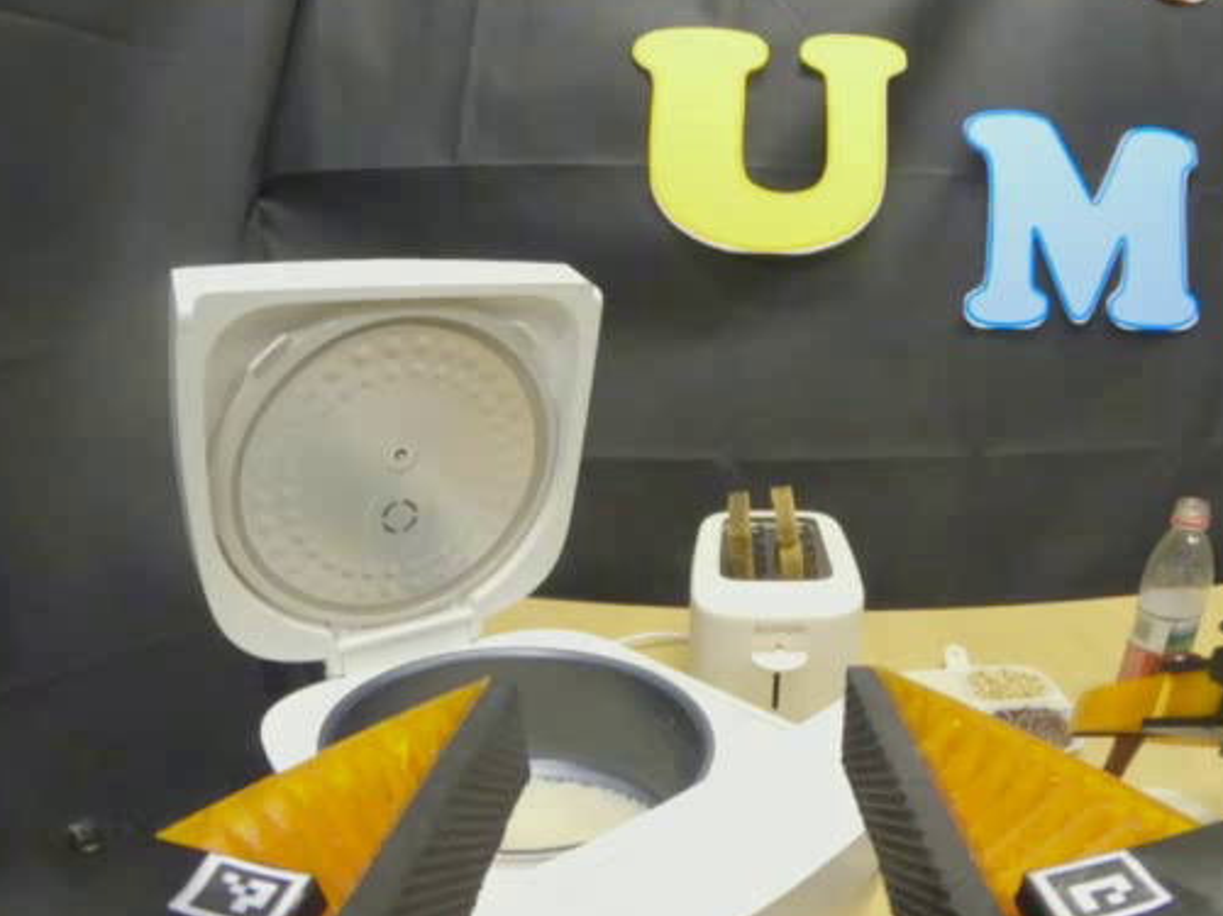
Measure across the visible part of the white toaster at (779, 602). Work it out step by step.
Actual size ≈ 12.8 cm
Edges: (688, 600), (864, 605)
Size in pixels = √((864 − 688)² + (605 − 600)²) = 176 px
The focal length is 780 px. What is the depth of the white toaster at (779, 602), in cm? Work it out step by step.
Depth = focal length × actual size / size in pixels = 780 × 12.8 / 176 = 56.7 cm
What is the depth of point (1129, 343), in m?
0.874
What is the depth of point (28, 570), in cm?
58.3
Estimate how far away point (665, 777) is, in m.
0.423
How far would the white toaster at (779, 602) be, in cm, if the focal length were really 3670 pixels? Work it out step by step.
Depth = focal length × actual size / size in pixels = 3670 × 12.8 / 176 = 266.9 cm
